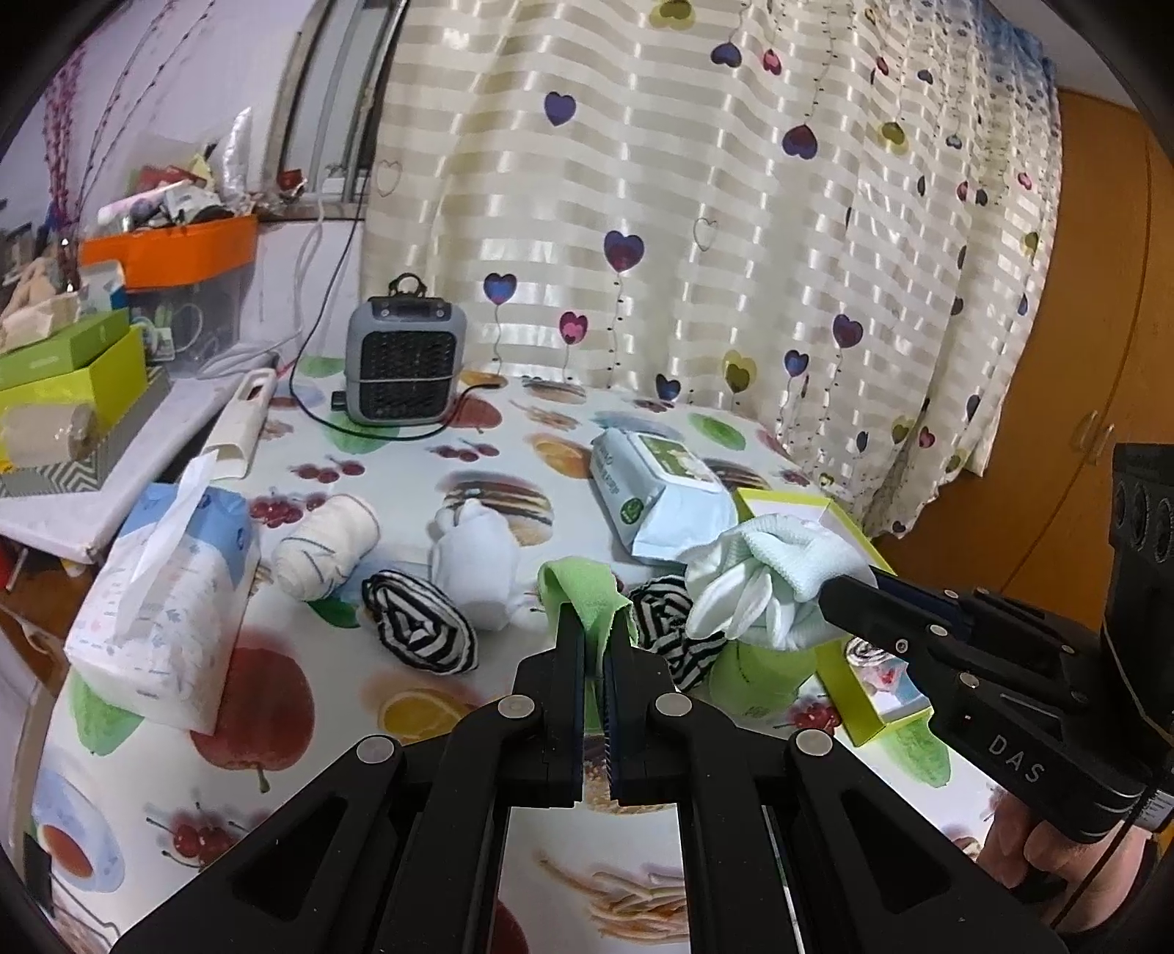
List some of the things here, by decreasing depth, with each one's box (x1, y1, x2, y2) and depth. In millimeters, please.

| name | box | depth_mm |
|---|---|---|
| gray portable heater | [332, 274, 466, 426] | 383 |
| wet wipes pack | [590, 429, 737, 563] | 340 |
| black white striped cloth | [626, 575, 727, 691] | 291 |
| yellow box | [734, 489, 932, 746] | 252 |
| green cup | [708, 641, 816, 719] | 238 |
| black white striped cloth | [362, 569, 478, 675] | 236 |

